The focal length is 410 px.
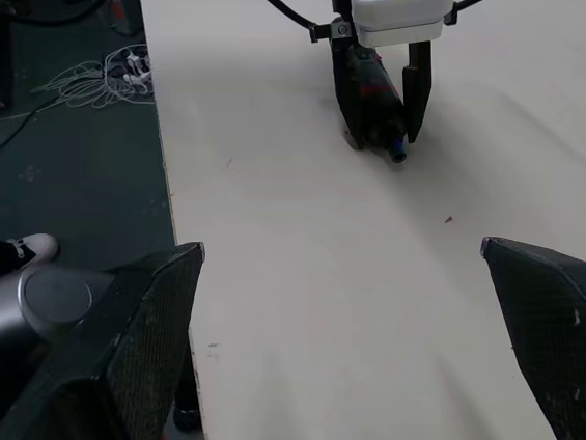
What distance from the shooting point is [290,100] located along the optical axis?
31.5 centimetres

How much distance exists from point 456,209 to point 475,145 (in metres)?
0.062

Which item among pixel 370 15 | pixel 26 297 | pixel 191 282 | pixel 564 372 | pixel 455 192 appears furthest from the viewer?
pixel 26 297

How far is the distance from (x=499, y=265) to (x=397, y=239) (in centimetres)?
14.3

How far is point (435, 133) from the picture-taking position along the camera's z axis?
29.0cm

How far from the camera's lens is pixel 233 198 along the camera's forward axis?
10.27 inches

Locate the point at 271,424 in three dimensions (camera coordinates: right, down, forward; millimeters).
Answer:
(-10, 91, 182)

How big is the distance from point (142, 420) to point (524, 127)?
31.5cm

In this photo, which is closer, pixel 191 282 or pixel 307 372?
pixel 191 282

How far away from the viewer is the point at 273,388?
0.191m

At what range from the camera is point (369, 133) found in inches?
10.91

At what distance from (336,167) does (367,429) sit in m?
0.159

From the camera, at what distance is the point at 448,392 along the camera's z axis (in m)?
0.184

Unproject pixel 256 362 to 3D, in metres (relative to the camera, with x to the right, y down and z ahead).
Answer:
(-0.018, 0.069, 0.198)

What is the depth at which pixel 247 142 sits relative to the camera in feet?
0.951

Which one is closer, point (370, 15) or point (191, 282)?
point (191, 282)

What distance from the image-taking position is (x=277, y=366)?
0.197m

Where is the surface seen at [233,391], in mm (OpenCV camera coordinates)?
(-27, 80, 191)

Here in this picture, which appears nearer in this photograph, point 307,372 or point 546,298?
point 546,298

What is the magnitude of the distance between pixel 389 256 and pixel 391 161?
76mm

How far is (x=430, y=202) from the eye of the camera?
0.831 feet

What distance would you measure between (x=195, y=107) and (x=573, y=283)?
0.952 ft

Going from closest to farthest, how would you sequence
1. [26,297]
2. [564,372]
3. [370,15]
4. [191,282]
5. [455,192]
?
[564,372] < [191,282] < [370,15] < [455,192] < [26,297]
